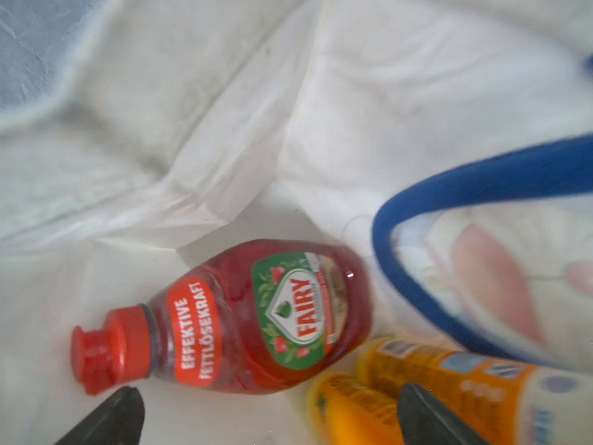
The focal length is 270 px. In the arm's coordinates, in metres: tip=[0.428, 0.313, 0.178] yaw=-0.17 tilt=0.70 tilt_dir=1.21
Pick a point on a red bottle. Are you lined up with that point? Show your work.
Red bottle: at (268, 312)
Where the gripper would land if it went straight down: (255, 364)
Gap right in the image ≈ 0.008 m
Gap up in the image ≈ 0.027 m
Image right, in the arm's axes = (cos(yaw), sin(yaw)) = (cos(-0.17), sin(-0.17)) = (0.986, -0.169)
Image up, in the arm's axes = (-sin(yaw), cos(yaw)) = (0.169, 0.986)
Move = gap right * image right + gap up * image up = 0.008 * (0.986, -0.169) + 0.027 * (0.169, 0.986) = (0.012, 0.025) m
Goal = tip + move = (0.428, 0.313) + (0.012, 0.025) = (0.440, 0.338) m
Distance to move = sqrt(0.012^2 + 0.025^2) = 0.028 m
Lined up (within 0.02 m)? 0.028 >= 0.02, so no
